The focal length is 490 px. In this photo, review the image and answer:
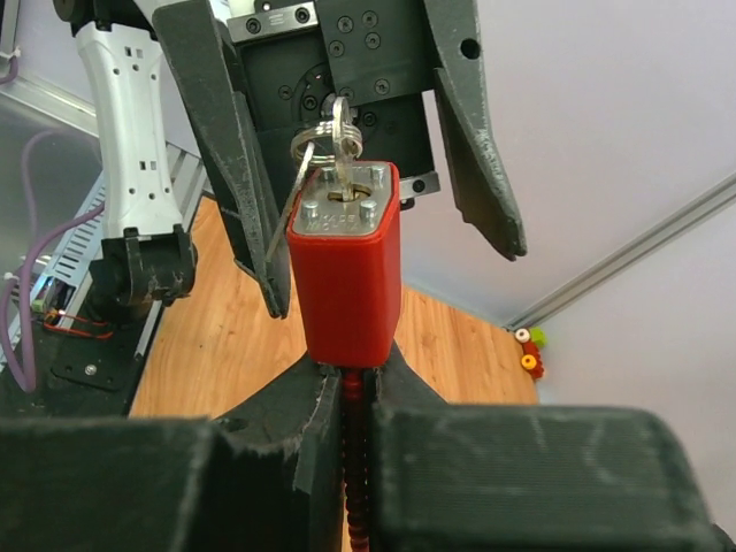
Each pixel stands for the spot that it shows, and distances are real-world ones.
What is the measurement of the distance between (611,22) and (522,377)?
0.633 metres

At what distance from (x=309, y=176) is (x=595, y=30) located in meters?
0.681

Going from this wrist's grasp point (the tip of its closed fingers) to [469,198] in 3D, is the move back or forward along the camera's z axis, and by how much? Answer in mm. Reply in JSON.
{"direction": "forward", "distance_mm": 27}

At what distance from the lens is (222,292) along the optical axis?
26.54 inches

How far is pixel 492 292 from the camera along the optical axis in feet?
3.350

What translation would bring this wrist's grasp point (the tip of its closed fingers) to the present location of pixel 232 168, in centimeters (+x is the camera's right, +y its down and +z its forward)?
(-4.1, -5.2, 1.1)

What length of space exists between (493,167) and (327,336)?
0.287ft

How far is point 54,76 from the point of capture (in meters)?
0.675

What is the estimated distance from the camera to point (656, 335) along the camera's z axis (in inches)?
32.67

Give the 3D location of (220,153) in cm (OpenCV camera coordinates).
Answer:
(-4.9, -4.0, 16.3)

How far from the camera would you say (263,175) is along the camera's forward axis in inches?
6.59

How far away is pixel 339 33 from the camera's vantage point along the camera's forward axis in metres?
0.191

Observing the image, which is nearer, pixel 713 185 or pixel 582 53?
pixel 582 53

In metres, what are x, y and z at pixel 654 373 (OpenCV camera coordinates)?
(0.479, 0.162, 0.808)

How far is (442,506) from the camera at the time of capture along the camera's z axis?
0.100 ft

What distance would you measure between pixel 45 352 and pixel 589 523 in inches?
23.27

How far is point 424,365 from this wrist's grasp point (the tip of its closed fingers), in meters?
0.698

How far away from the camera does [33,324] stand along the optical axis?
516 mm

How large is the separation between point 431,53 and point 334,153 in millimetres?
111

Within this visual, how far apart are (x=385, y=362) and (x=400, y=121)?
0.447 feet

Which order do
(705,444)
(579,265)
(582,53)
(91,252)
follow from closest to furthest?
1. (91,252)
2. (582,53)
3. (705,444)
4. (579,265)

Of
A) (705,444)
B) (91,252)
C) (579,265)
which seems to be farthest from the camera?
(579,265)

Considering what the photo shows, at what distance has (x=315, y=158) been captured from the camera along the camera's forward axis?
0.094 meters

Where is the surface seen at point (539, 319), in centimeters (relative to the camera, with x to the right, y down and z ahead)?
(37.0, 9.2, 105.1)

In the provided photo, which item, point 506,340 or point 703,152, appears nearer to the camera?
point 703,152

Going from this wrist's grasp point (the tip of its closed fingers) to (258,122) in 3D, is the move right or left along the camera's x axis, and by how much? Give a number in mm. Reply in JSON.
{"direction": "left", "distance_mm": 43}

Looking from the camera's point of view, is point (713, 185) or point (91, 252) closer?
point (91, 252)
